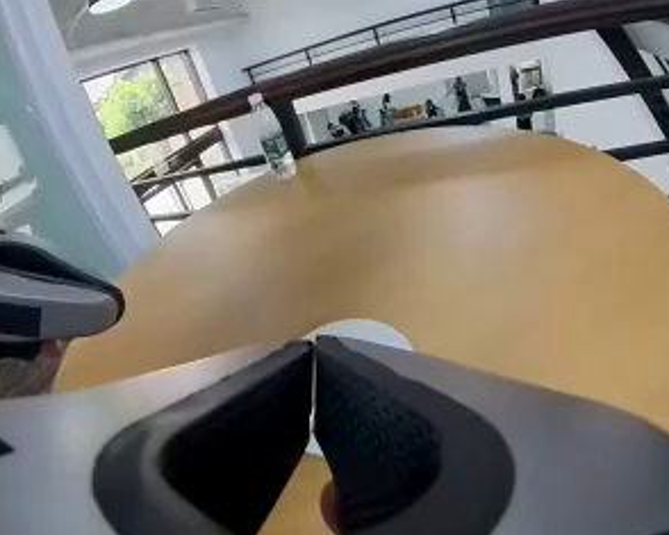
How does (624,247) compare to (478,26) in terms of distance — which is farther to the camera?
(478,26)

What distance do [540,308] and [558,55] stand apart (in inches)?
226.38

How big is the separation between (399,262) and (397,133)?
0.529m

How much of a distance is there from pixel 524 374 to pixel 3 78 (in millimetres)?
1654

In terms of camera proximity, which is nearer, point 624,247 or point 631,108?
point 624,247

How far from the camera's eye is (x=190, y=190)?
5296 millimetres

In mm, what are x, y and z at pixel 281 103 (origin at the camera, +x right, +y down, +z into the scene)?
(-159, -476, 919)

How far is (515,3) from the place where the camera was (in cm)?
470.7

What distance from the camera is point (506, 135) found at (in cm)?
66.5

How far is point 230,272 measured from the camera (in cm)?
59.3

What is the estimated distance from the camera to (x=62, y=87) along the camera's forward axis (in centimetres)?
89.7

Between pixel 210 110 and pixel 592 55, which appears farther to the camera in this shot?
pixel 592 55

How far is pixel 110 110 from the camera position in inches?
179.36

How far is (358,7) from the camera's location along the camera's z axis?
5205 millimetres

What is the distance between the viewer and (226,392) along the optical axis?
83mm

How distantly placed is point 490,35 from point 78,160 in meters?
1.373

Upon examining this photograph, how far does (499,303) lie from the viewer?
0.375 m

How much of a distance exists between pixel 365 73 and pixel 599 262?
2.327 ft

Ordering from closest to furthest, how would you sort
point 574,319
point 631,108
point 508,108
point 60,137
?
point 574,319
point 508,108
point 60,137
point 631,108

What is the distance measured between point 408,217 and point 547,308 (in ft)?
0.881

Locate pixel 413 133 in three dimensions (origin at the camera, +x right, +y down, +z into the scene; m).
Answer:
(0.210, -0.341, 0.834)

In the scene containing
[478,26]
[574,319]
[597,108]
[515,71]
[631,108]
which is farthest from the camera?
[515,71]

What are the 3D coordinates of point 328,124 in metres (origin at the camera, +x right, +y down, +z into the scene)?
(-0.088, -2.443, 5.527)
